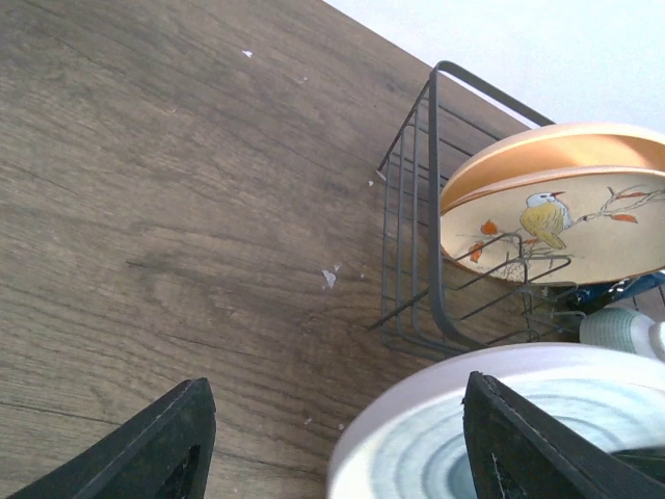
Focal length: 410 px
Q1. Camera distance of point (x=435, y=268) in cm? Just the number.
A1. 24.1

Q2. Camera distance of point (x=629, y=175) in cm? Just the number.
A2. 26.4

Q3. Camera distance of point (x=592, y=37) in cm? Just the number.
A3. 49.6

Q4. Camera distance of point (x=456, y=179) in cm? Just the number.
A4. 31.2

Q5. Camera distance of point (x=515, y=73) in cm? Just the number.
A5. 55.1

